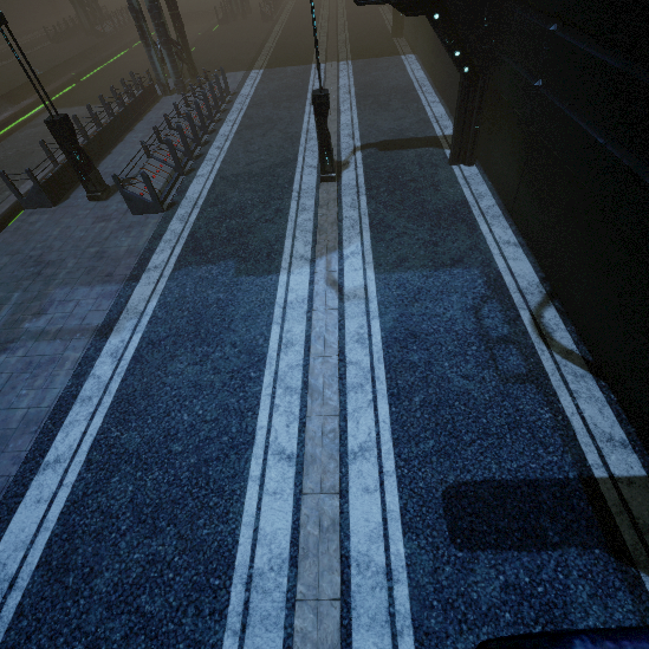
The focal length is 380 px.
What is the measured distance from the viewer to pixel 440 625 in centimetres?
445

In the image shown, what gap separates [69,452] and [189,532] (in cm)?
272

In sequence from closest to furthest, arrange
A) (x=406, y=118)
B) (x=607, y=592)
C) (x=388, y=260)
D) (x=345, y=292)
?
(x=607, y=592) → (x=345, y=292) → (x=388, y=260) → (x=406, y=118)

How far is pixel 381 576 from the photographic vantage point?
4.84m

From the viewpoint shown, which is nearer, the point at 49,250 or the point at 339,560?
the point at 339,560

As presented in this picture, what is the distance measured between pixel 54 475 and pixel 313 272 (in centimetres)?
613

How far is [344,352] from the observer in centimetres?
732

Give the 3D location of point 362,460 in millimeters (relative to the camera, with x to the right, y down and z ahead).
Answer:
(590, 2084, 5850)

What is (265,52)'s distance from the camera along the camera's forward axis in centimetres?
2436

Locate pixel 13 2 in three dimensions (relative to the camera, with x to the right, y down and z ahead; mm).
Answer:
(-33845, -35118, 41678)

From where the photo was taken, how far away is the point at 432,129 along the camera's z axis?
1379 centimetres

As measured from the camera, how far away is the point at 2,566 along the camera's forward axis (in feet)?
17.9

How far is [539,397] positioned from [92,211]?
13326 millimetres

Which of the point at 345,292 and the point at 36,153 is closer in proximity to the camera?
the point at 345,292

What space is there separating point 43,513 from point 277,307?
16.8 ft

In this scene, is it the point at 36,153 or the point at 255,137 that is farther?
the point at 36,153

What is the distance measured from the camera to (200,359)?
756 cm

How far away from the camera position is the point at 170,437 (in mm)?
6489

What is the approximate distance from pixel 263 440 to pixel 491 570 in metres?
3.65

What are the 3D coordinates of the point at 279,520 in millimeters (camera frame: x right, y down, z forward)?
(-627, 2765, 5429)

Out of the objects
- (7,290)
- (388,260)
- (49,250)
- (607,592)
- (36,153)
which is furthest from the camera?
(36,153)

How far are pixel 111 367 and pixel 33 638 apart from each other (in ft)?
13.7

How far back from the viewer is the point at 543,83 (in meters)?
7.46
